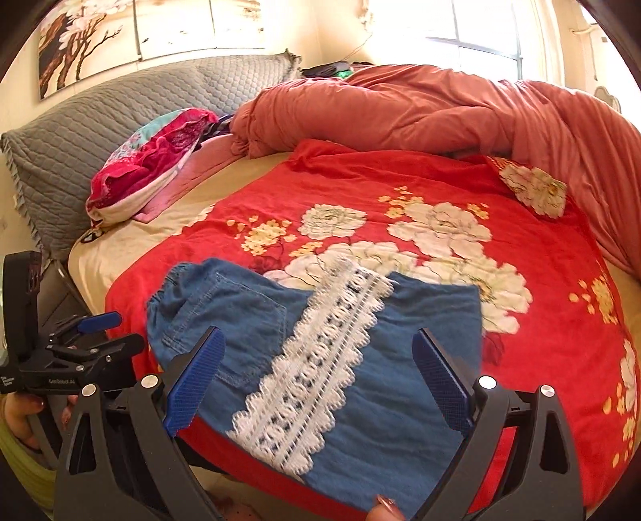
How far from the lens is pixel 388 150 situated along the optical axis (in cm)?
53.5

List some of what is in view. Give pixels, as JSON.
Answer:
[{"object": "lace strip", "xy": [316, 368]}]

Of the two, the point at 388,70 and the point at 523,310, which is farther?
the point at 388,70

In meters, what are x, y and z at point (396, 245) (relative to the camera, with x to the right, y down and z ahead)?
(0.111, -0.027, 0.339)

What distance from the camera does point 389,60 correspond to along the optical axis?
75.60 inches

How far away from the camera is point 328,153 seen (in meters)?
0.606

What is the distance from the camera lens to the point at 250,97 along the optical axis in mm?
1250

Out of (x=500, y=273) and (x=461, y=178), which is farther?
(x=461, y=178)

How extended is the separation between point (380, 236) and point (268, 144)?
645mm

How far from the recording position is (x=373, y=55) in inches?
75.46

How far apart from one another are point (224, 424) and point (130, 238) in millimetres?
567

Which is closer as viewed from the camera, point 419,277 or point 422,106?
point 419,277

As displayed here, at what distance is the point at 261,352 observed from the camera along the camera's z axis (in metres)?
0.213

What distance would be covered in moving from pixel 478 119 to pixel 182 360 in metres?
0.631

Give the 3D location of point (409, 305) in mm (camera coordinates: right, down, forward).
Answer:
(89, 41, 228)

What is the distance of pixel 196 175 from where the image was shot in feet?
2.521

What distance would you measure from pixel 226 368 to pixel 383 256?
9.32 inches

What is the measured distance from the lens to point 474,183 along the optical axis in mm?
436
